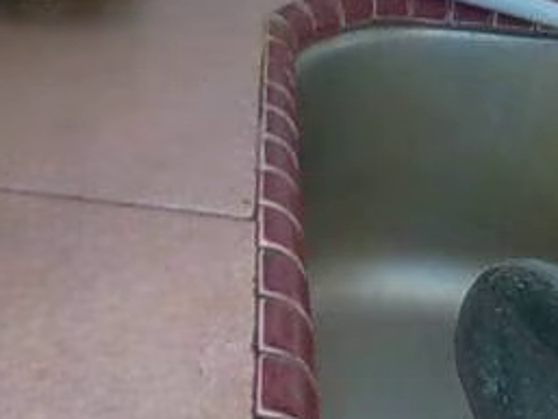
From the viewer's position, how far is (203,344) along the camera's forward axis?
0.194 metres

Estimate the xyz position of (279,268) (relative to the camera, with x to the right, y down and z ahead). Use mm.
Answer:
(-1, 15, 223)

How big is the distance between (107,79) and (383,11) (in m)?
0.148

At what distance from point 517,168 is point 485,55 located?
0.192 feet

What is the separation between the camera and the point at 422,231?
17.10 inches

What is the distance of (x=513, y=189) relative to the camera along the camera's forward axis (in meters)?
0.431

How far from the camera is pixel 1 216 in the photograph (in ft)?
0.730

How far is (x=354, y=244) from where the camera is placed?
42.0 centimetres

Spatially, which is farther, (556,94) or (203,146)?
(556,94)

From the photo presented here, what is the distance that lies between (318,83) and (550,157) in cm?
11.9

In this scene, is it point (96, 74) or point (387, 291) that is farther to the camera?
point (387, 291)

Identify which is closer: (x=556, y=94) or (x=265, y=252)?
(x=265, y=252)

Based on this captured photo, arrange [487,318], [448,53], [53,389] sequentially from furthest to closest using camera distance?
[448,53] > [53,389] > [487,318]

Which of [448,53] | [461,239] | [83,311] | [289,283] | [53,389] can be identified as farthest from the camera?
[461,239]

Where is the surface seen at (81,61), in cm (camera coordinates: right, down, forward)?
(-6.9, -5.2, 30.1)

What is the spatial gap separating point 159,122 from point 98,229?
0.061 meters

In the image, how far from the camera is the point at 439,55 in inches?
15.61

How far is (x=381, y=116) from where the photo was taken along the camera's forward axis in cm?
39.9

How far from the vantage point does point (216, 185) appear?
251 mm

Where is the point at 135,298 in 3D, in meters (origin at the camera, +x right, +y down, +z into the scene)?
(-0.034, 0.021, 0.204)

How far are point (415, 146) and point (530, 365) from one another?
0.324 metres

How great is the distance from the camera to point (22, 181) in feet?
0.778

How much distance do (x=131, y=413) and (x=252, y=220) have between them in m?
0.080
